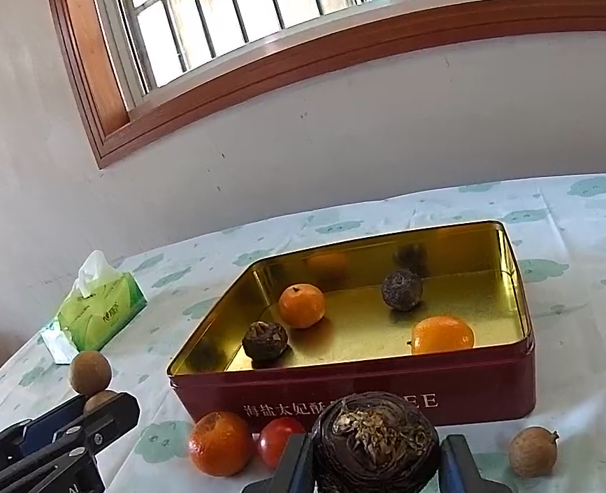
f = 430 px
The surface at [42, 263] — depth? Answer: 1329 mm
I want to know how far the surface at [388, 342] is from the camera. Answer: 316 mm
The surface at [168, 190] vs the surface at [300, 187]: how much deeper into the scene is the first? Answer: 135 mm
